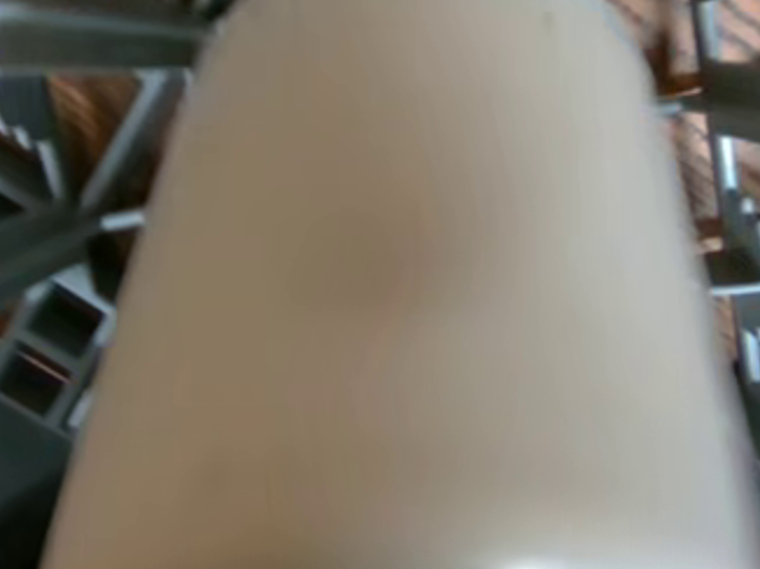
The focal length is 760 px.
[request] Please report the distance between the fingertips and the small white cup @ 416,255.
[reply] 3.9 cm.
